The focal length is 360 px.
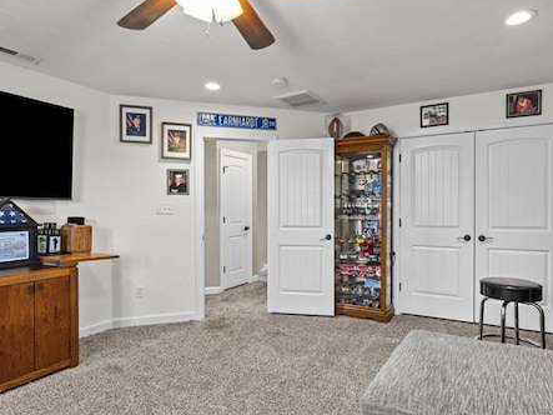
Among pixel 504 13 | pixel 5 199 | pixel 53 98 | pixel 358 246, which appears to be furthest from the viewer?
pixel 358 246

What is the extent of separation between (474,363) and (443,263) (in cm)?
243

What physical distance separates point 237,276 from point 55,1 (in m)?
4.33

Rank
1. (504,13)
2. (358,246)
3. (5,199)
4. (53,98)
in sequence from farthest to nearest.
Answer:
(358,246) > (53,98) > (5,199) > (504,13)

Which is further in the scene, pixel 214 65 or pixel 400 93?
pixel 400 93

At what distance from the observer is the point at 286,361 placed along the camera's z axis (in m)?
2.84

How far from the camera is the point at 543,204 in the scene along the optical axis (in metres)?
3.31

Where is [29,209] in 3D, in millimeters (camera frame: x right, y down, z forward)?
(-2103, 18, 3260)

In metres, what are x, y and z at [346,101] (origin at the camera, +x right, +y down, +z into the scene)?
(0.78, -1.16, 3.99)

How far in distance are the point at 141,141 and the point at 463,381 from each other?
3595 millimetres

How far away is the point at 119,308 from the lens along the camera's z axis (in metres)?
3.86

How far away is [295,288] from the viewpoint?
4173 mm

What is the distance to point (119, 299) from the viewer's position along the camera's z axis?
386 cm

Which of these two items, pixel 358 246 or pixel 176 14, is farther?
pixel 358 246

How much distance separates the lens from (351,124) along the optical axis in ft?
14.3

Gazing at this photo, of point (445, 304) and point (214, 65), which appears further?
point (445, 304)

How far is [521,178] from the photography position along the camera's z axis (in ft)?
11.2

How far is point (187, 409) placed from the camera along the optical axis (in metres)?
2.20

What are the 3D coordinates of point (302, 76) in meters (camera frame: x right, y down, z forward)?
(0.25, -1.17, 3.29)

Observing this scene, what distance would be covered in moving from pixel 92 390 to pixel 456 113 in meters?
4.03

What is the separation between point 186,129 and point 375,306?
2856 mm

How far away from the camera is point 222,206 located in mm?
5542

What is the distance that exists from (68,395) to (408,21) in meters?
3.23
